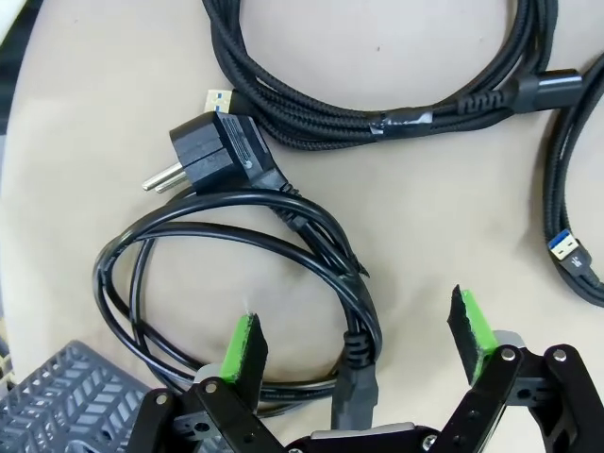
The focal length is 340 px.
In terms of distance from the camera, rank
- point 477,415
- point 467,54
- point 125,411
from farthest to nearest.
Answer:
point 125,411 → point 467,54 → point 477,415

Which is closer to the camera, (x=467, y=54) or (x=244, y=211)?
(x=467, y=54)

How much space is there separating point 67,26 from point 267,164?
0.528ft

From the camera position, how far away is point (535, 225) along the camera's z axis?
14.8 centimetres

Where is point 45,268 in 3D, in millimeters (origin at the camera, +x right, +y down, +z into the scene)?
(-192, 28, 204)

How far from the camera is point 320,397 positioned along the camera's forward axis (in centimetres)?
18.9

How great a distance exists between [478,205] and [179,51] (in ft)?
0.538

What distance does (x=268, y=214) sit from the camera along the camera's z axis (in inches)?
6.50

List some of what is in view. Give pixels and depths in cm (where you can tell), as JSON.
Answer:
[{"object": "smooth power cord", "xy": [327, 241]}, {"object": "chunky plug", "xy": [211, 151], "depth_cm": 12.9}, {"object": "braided cable", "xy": [292, 114]}]

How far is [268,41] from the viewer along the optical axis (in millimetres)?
138

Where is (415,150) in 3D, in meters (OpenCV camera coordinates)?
(0.051, -0.037, 0.146)

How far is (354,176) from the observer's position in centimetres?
15.4

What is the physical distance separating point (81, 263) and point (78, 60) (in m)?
0.130

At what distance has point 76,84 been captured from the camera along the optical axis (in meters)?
0.156

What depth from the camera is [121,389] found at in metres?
0.210

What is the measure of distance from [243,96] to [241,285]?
97 mm

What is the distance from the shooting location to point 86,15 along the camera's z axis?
141mm

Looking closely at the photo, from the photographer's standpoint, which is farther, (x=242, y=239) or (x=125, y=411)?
(x=125, y=411)
